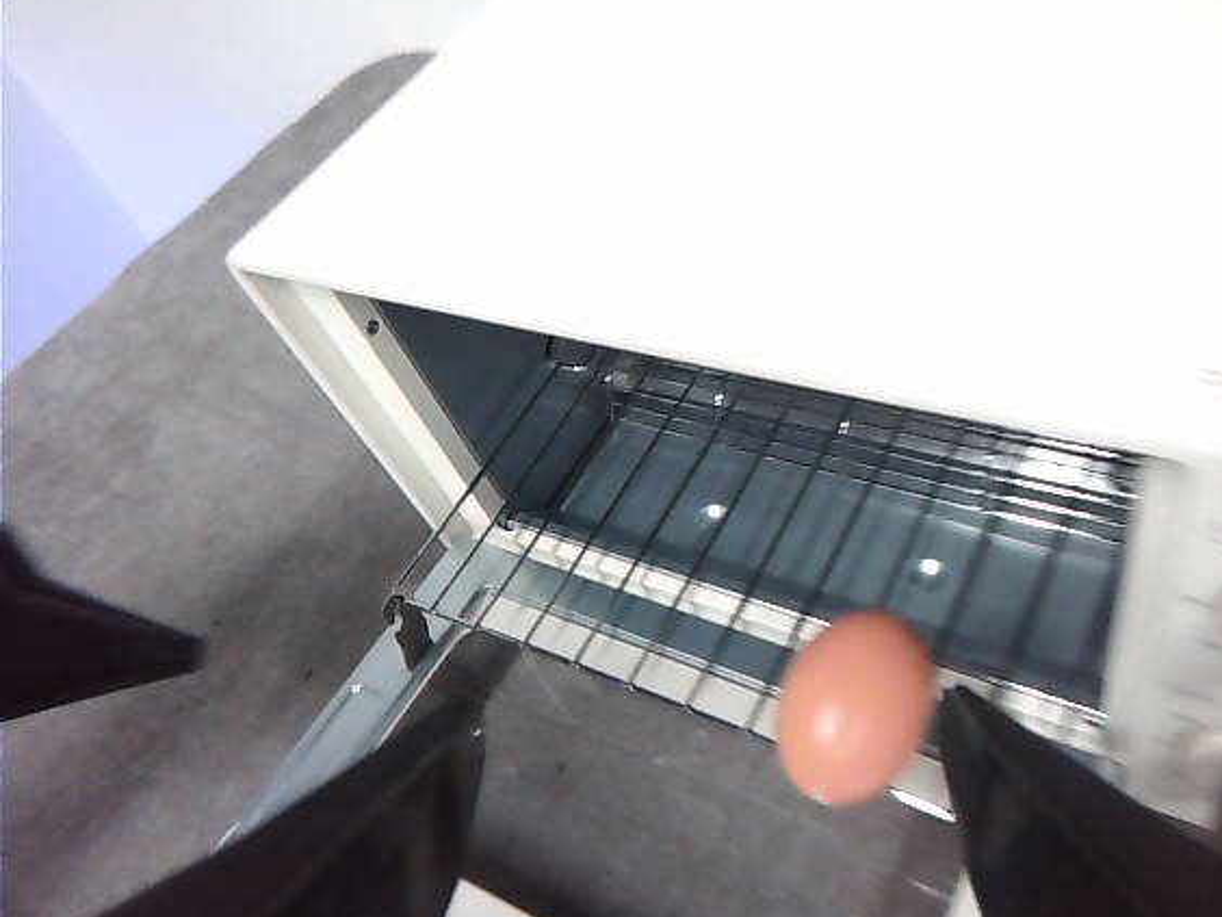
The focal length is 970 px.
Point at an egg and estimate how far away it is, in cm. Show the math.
Position in the image: (856, 709)
Opposite edges: (787, 776), (923, 639)
Apparent size = √((923 − 787)² + (776 − 639)²) = 193 px
True size ≈ 6.3 cm
Depth = focal length × true size ÷ apparent size = 970 × 6.3 ÷ 193 = 31.7 cm
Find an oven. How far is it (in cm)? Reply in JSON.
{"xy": [911, 211], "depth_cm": 25.3}
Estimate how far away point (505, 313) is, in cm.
27.1
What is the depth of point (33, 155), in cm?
129.9
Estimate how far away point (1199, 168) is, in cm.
23.6
